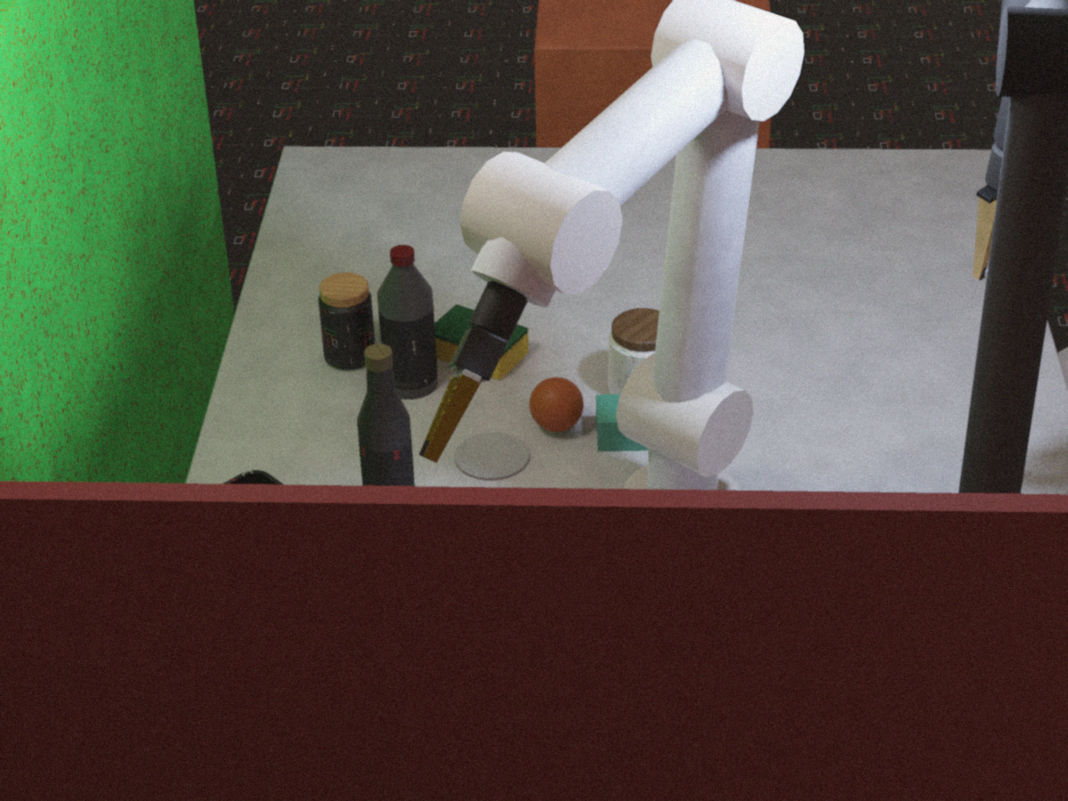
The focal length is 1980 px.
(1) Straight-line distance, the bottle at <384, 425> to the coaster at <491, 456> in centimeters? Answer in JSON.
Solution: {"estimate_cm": 22}
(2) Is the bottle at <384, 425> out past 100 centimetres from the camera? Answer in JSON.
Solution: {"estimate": true}
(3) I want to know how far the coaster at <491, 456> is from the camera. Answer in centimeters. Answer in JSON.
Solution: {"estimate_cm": 238}
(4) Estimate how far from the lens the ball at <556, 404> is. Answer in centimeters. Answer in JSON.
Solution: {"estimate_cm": 238}
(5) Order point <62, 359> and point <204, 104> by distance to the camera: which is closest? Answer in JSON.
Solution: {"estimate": "point <62, 359>"}
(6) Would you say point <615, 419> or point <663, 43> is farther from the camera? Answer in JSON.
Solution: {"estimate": "point <615, 419>"}
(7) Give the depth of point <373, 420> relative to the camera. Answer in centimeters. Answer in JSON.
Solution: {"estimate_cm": 219}
